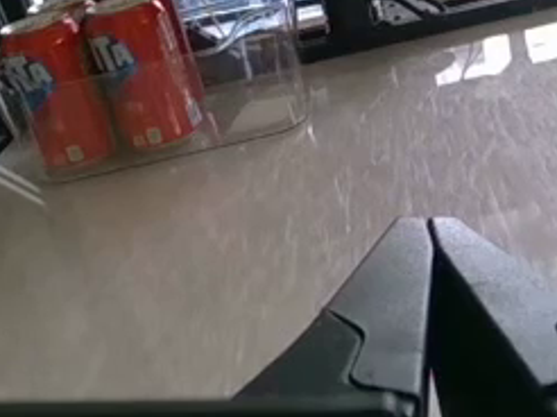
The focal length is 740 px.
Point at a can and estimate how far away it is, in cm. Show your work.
Location: (46, 71)
Opposite edges: (30, 19), (79, 165)
Size in pixels = √((79 - 30)² + (165 - 19)²) = 154 px
True size ≈ 12.6 cm
Distance from the camera = focal length × true size / size in pixels = 740 × 12.6 / 154 = 60.5 cm
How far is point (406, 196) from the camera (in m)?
0.469
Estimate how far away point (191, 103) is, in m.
0.604
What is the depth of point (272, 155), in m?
0.571
